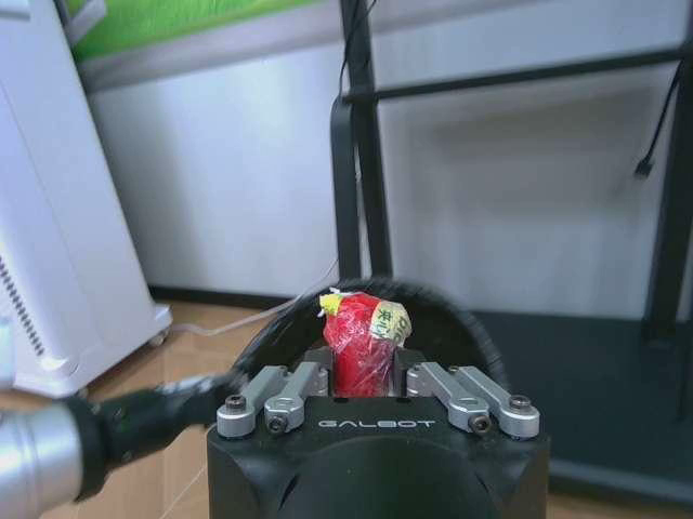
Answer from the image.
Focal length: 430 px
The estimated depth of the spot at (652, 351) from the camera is 75.0 centimeters.
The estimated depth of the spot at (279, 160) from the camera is 107.4 centimeters.
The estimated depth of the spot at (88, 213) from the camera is 94.6 centimeters.
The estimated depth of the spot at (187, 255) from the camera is 134.8 centimeters.
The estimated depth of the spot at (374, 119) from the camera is 81.1 centimeters.
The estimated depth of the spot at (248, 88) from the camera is 103.0 centimeters.
